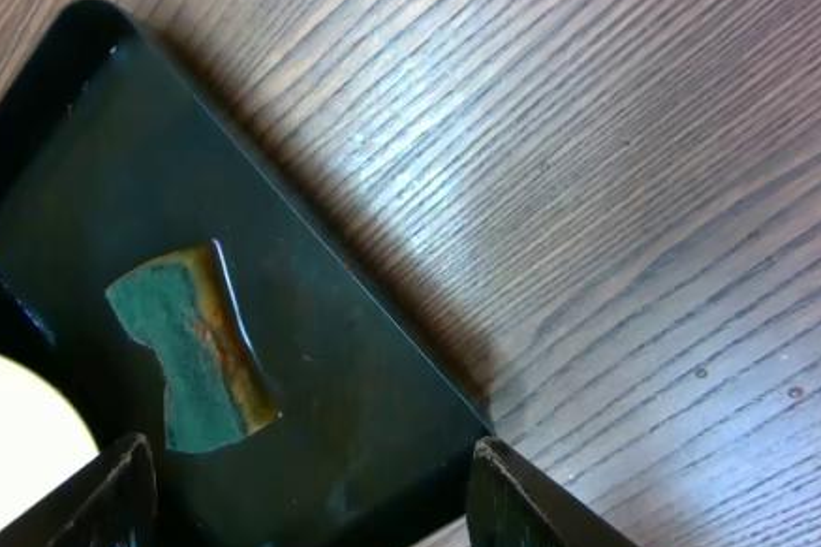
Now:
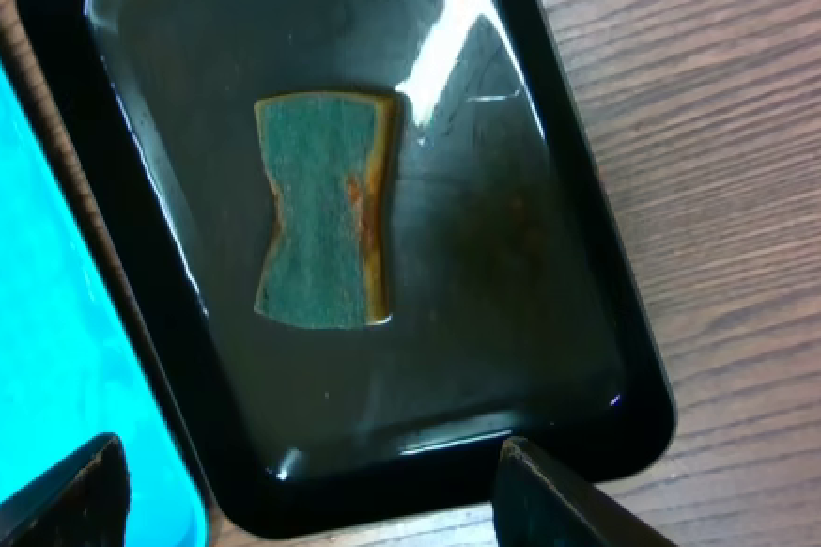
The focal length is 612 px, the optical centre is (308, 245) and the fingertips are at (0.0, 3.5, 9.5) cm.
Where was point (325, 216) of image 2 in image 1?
[183, 358]
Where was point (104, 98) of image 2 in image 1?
[13, 316]
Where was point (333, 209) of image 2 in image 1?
[188, 350]
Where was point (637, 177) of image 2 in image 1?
[420, 234]
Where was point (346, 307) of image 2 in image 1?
[230, 423]
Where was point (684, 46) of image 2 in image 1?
[401, 120]
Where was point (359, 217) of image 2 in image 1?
[214, 347]
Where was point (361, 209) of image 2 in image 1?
[213, 341]
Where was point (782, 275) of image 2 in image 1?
[571, 272]
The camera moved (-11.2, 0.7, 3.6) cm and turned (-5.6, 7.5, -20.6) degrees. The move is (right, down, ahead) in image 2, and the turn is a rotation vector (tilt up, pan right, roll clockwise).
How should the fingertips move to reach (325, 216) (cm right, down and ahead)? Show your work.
Same point in image 1: (183, 358)
Lens distortion: small
With the camera's turn undone = (183, 358) rotated by (5.6, -7.5, 20.6) degrees = (78, 234)
Disparity in x = 78 − 325 = -247 px
Pixels from centre = 78 − 308 = -230 px
Depth = (focal length × move right − pixels from centre × move ahead) ÷ disparity = (612 × (-11.2) − (-230) × 3.6) ÷ (-247) = (-6854.4 − (-828)) ÷ (-247) = -6026.4 ÷ (-247) = 24.4 cm
Right of the camera = (x − centre x) × depth ÷ focal length = (325 − 308) × 24.4 ÷ 612 = 0.7 cm
Down from the camera = (y − centre y) × depth ÷ focal length = (216 − 245) × 24.4 ÷ 612 = -1.2 cm
Offset = (right, down, depth) − fingertips = (0.7, -1.2, 24.4) − (0.0, 3.5, 9.5) = (0.7, -4.7, 14.9) cm
If I closed now, would that point be between the fingertips? no
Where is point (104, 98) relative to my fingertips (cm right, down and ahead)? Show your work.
Same point in image 1: (13, 316)
Lens distortion: small
With the camera's turn undone = (13, 316) rotated by (5.6, -7.5, 20.6) degrees = (-88, 128)
Disparity in x = -88 − 104 = -192 px
Pixels from centre = -88 − 308 = -396 px
Depth = (focal length × move right − pixels from centre × move ahead) ÷ disparity = (612 × (-11.2) − (-396) × 3.6) ÷ (-192) = (-6854.4 − (-1425.6)) ÷ (-192) = -5428.8 ÷ (-192) = 28.3 cm
Right of the camera = (x − centre x) × depth ÷ focal length = (104 − 308) × 28.3 ÷ 612 = -9.4 cm
Down from the camera = (y − centre y) × depth ÷ focal length = (98 − 245) × 28.3 ÷ 612 = -6.8 cm
Offset = (right, down, depth) − fingertips = (-9.4, -6.8, 28.3) − (0.0, 3.5, 9.5) = (-9.4, -10.3, 18.8) cm
If I closed now, would that point be between the fingertips? no
